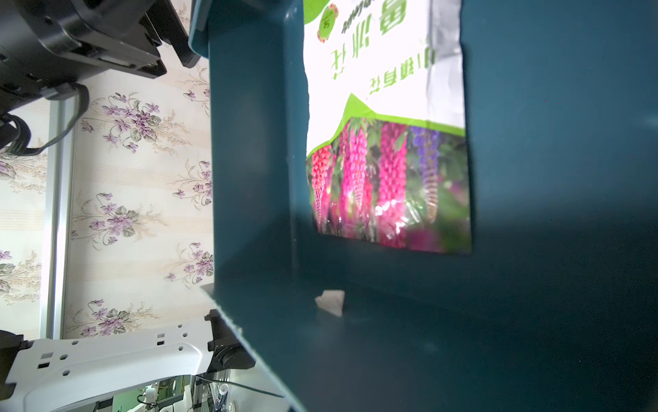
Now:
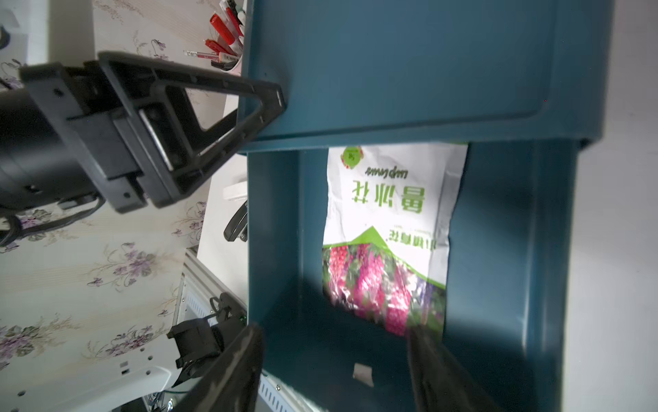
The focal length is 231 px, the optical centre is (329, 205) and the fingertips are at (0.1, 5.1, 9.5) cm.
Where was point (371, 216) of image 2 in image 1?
[350, 80]
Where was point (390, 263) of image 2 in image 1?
[374, 131]
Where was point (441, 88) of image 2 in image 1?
out of view
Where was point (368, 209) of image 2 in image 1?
[347, 74]
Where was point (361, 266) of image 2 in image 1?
[344, 162]
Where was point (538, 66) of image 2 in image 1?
out of view
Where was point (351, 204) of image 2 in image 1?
[330, 85]
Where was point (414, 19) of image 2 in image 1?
out of view
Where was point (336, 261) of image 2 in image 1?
[318, 170]
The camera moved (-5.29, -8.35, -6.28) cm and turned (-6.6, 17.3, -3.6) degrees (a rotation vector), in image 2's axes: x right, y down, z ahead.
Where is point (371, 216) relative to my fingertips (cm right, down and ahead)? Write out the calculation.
Same point in image 1: (350, 80)
Lens distortion: small
Corrected for the turn = (350, 80) rotated by (6.6, -17.3, 3.6) degrees = (288, 40)
Shift in y = 40 - 216 = -176 px
Pixels from centre = 40 - 205 = -165 px
Depth = (focal length * move down - pixels from centre * move ahead) / shift = (231 * (-8.35) - (-165) * (-6.28)) / (-176) = (-1928.85 - 1036.2) / (-176) = -2965.05 / (-176) = 16.8 cm
Right of the camera = (x - centre x) * depth / focal length = (371 - 329) * 16.8 / 231 = 3.1 cm
Down from the camera = (y - centre y) * depth / focal length = (216 - 205) * 16.8 / 231 = 0.8 cm
From the fingertips = (right, down, depth) - fingertips = (3.1, 0.8, 16.8) - (0.1, 5.1, 9.5) = (3.0, -4.3, 7.3) cm
Between the fingers? no
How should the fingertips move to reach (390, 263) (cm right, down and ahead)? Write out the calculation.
Same point in image 1: (374, 131)
Lens distortion: small
Corrected for the turn = (374, 131) rotated by (6.6, -17.3, 3.6) degrees = (310, 103)
Shift in y = 103 - 263 = -160 px
Pixels from centre = 103 - 205 = -102 px
Depth = (focal length * move down - pixels from centre * move ahead) / shift = (231 * (-8.35) - (-102) * (-6.28)) / (-160) = (-1928.85 - 640.56) / (-160) = -2569.41 / (-160) = 16.1 cm
Right of the camera: about 4.3 cm
Down from the camera: about 3.8 cm
From the fingertips = (right, down, depth) - fingertips = (4.3, 3.8, 16.1) - (0.1, 5.1, 9.5) = (4.2, -1.3, 6.6) cm
Between the fingers? no
